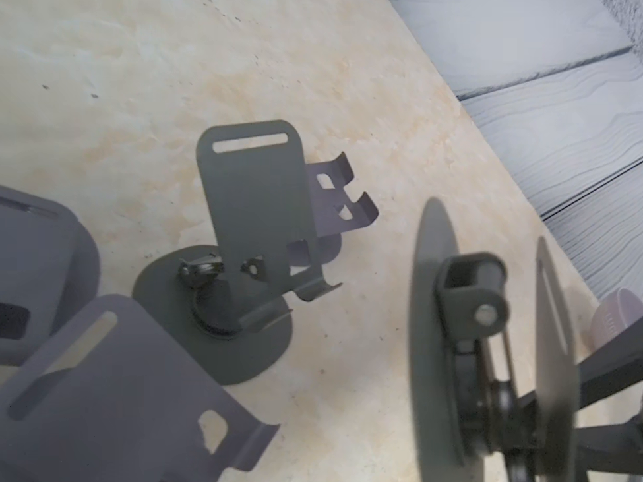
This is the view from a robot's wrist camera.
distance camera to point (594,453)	5.1 inches.
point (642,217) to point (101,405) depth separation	15.2 inches.
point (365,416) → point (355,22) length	19.0 inches.
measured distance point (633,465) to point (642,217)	21.7 inches.
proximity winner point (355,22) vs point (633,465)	Point (633,465).
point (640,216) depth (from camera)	21.6 inches.
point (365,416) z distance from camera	11.0 inches.
